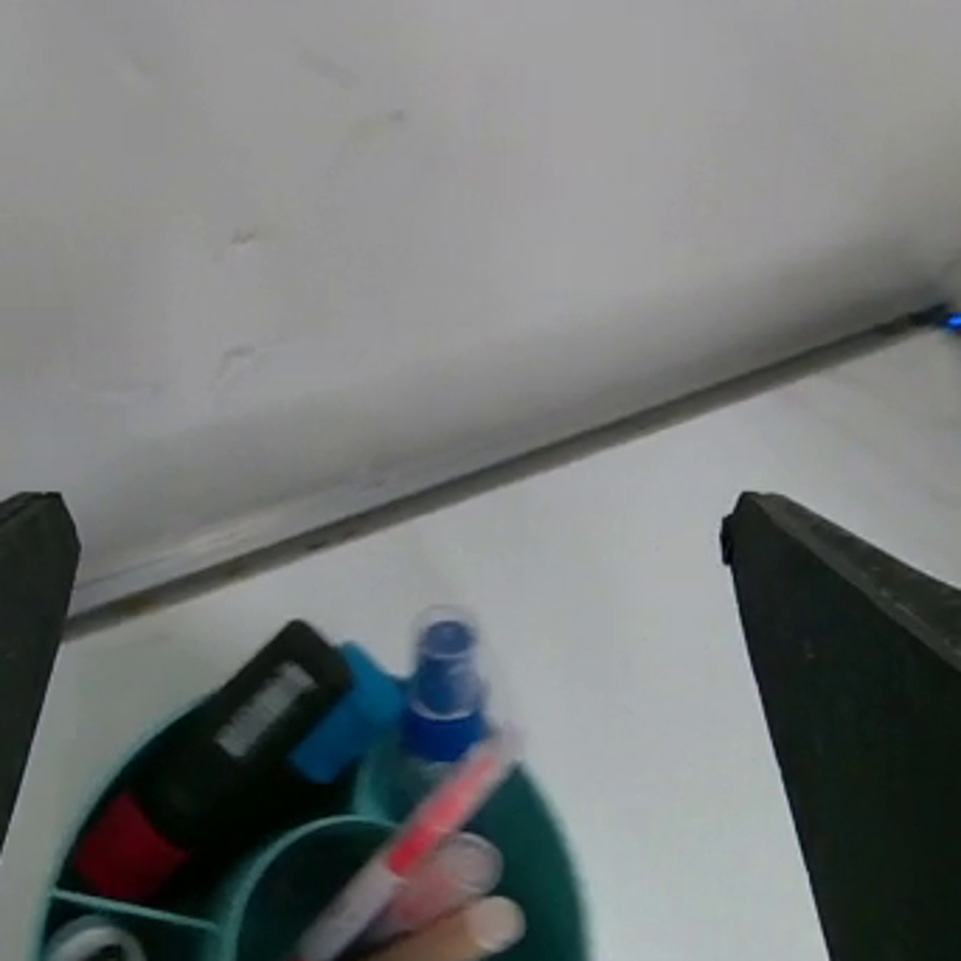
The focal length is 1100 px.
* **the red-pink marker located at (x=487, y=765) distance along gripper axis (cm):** 1.2
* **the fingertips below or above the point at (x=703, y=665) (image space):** above
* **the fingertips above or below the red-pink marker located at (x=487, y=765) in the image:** above
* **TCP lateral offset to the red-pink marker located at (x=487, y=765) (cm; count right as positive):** 1.6
